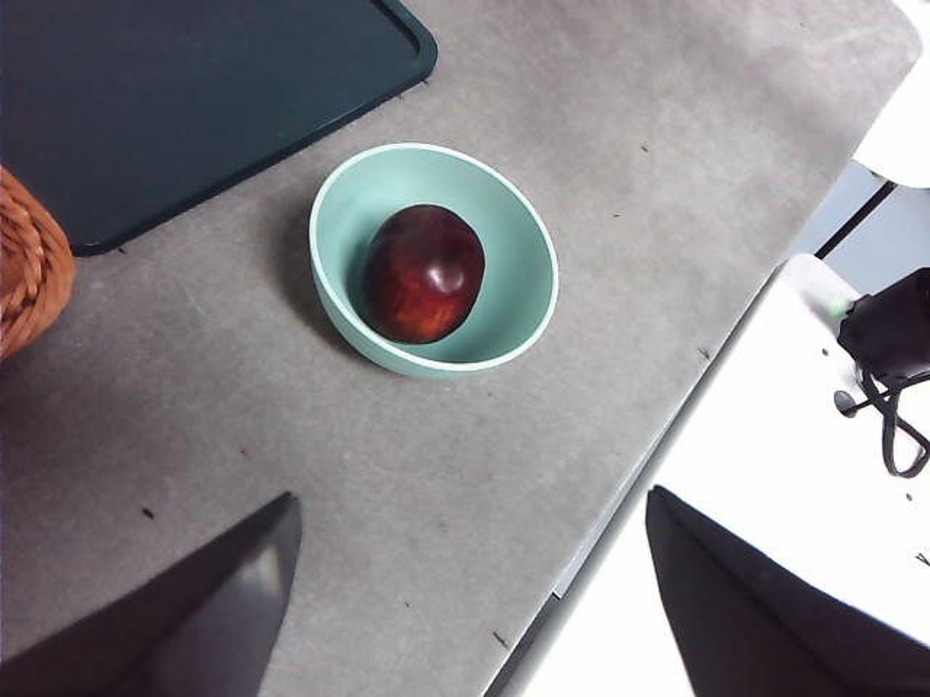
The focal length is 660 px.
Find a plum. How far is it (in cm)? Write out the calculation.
Position in the image: (422, 272)
Edges: (401, 340), (445, 209)
Size in the image = sqrt((445 - 401)^2 + (340 - 209)^2) = 138 px
Physical size ≈ 6.6 cm
Depth = focal length * physical size / size in the image = 660 * 6.6 / 138 = 31.6 cm
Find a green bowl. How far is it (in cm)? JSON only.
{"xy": [525, 311], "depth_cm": 34.0}
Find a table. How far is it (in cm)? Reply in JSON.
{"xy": [438, 479], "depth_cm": 31.8}
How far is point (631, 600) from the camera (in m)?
0.330
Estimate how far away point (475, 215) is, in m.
0.357
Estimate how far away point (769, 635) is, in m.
0.079
